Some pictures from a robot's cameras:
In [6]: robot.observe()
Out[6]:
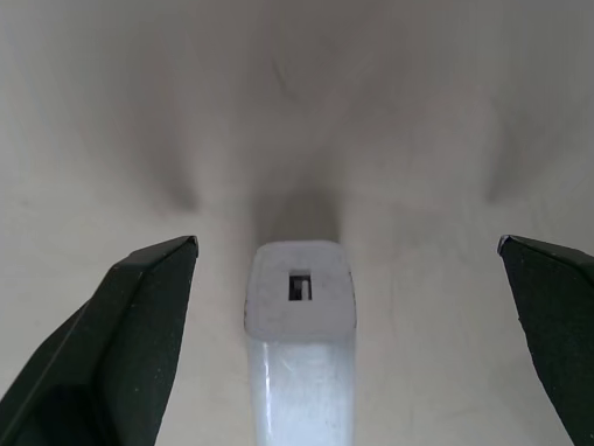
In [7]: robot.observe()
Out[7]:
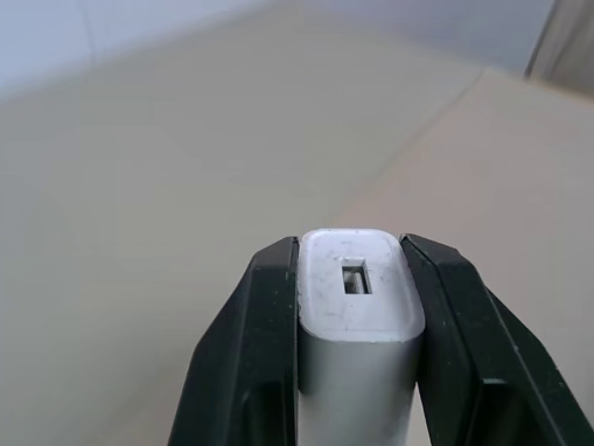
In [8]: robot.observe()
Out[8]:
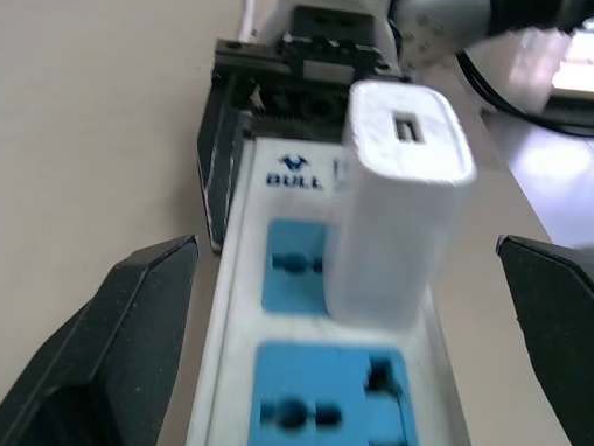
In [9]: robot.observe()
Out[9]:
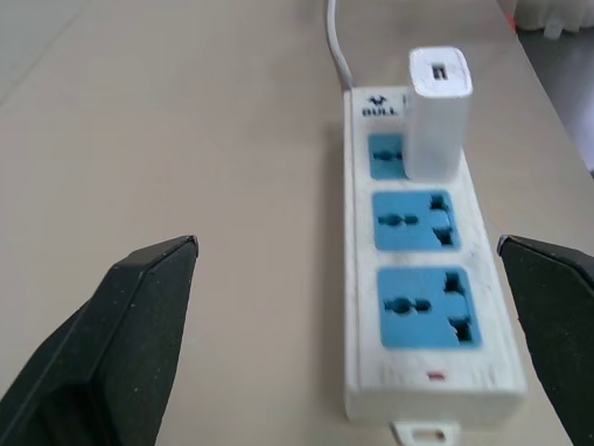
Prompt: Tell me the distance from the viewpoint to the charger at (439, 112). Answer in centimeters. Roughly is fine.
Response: 18 cm

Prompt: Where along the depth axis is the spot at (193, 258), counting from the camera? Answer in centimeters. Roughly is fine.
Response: 10 cm

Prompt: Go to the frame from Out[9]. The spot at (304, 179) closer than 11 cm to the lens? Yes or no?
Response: no

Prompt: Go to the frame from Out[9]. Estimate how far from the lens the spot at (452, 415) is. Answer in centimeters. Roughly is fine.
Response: 16 cm

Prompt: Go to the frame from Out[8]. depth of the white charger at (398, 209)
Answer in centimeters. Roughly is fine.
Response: 9 cm

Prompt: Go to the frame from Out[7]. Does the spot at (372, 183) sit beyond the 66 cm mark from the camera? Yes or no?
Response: no

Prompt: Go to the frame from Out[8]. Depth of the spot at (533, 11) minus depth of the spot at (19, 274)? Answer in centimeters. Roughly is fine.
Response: 9 cm

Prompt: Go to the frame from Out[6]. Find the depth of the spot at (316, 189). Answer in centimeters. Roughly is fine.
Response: 11 cm

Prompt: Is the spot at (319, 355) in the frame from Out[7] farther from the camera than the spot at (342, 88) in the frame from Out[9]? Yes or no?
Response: no

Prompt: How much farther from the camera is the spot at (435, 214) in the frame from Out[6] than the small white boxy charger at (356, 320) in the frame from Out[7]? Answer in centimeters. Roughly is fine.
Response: 4 cm

